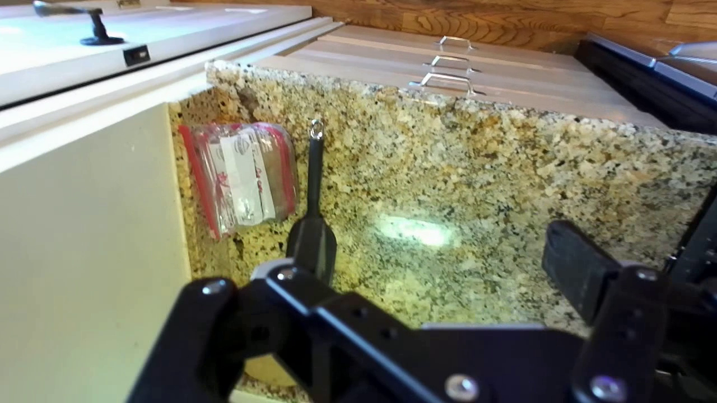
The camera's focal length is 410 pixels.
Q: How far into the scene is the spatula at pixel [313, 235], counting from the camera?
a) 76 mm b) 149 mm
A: b) 149 mm
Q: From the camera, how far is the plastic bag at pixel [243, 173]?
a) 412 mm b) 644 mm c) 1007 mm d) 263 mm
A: b) 644 mm
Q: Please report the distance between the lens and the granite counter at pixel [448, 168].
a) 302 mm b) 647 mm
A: b) 647 mm
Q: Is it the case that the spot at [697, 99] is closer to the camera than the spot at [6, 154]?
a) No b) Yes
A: a) No
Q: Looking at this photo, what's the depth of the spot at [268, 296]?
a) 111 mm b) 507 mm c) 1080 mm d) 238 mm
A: a) 111 mm
